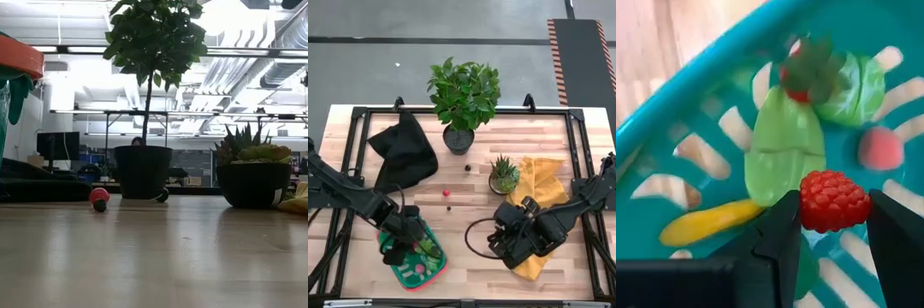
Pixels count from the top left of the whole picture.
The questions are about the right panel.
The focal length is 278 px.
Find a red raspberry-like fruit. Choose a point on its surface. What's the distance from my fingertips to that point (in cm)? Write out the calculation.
Where the fingertips would meet: pixel (838, 204), depth ≈ 11.0 cm
Red raspberry-like fruit: pixel (833, 201), depth ≈ 9.5 cm
Forward = object depth - fingertip depth = 9.5 - 11.0 = -1.5 cm
Right of the fingertips ≈ -0.3 cm
Down from the fingertips ≈ -0.4 cm
Distance = √(forward² + right² + down²) = √((-1.5)² + (-0.3)² + (-0.4)²) = 1.6 cm
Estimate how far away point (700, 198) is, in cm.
18.3
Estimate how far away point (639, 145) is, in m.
0.09
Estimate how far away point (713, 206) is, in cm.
18.4
